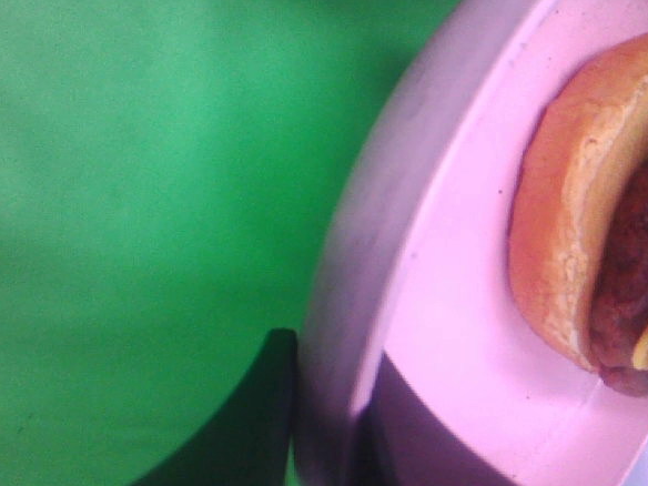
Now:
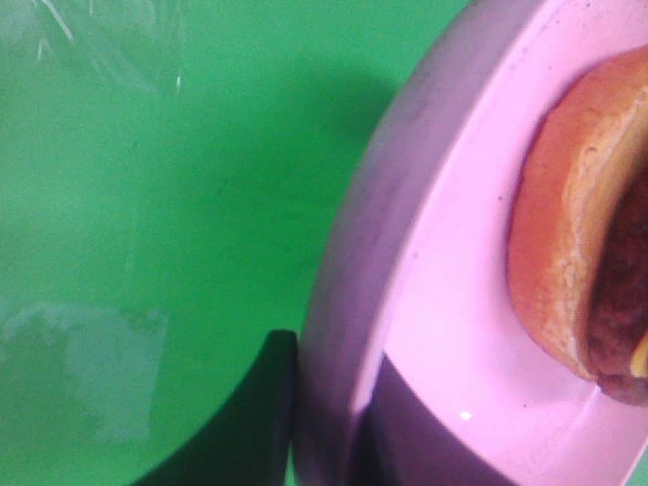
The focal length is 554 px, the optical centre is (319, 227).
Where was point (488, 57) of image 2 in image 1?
moved
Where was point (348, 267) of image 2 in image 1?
moved
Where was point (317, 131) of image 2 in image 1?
[171, 357]
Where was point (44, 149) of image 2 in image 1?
out of view
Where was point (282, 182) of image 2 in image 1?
[113, 425]
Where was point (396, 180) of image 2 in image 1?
moved
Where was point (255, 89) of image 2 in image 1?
[72, 320]
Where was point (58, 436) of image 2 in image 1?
out of view
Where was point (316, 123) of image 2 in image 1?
[170, 348]
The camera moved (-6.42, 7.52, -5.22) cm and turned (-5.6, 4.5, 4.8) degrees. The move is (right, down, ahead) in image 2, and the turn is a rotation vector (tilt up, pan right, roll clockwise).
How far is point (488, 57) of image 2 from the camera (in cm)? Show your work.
Match in image 1: it moved, so can't triangulate
Depth by eye ≈ 8.9 cm
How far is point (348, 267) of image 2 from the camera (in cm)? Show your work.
Match in image 1: it moved, so can't triangulate
Depth by eye ≈ 9.1 cm
